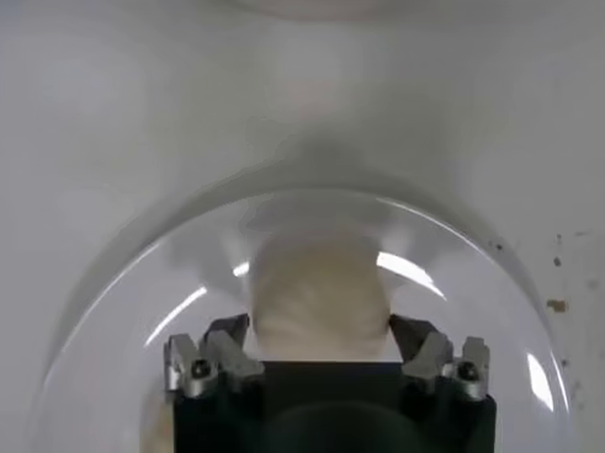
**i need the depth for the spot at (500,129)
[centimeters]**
26.6cm, roughly.

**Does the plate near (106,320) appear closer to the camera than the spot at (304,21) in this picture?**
yes

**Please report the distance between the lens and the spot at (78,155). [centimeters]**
It's 23.6cm away.

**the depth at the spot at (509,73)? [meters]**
Close to 0.267m.

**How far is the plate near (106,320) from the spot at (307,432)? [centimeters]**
Just about 14.7cm.

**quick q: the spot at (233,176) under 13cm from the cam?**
no

